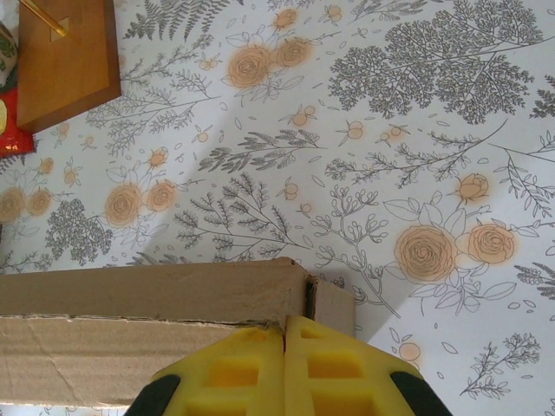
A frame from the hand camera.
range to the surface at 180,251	28 cm
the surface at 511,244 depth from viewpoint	22 cm
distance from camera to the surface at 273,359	7 cm
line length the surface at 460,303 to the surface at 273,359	19 cm
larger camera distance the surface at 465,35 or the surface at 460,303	the surface at 465,35
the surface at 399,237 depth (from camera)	24 cm
